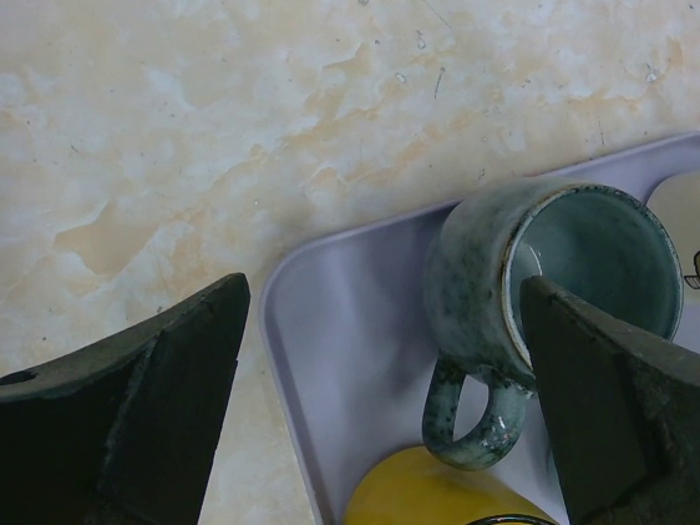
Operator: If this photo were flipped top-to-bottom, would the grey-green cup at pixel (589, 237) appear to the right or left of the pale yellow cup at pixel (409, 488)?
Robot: right
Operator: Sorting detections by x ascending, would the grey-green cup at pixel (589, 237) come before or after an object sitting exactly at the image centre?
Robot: after
